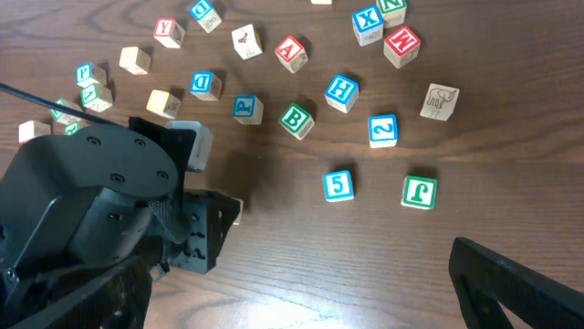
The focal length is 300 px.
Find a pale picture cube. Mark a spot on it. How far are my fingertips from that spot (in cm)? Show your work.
Where the fingertips would meet: at (288, 271), depth: about 9.5 cm
Pale picture cube: at (418, 192), depth: about 30.7 cm
Ahead = object depth - fingertip depth = 30.7 - 9.5 = 21.2 cm
Right of the fingertips: about 13.4 cm
Down from the fingertips: about -0.4 cm
Total distance = sqrt(ahead^2 + right^2 + down^2) = sqrt(21.2^2 + 13.4^2 + (-0.4)^2) = 25.1 cm
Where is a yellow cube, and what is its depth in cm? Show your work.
Pixel: (162, 105)
Edges: (150, 99), (178, 108)
Span in the image = sqrt((178 - 150)^2 + (108 - 99)^2) = 29 px
True span: about 4.0 cm
Distance = focal length * true span / span in the image = 300 * 4.0 / 29 = 41.4 cm
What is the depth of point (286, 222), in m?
0.37
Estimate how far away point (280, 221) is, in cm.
37.1
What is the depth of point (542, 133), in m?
0.31
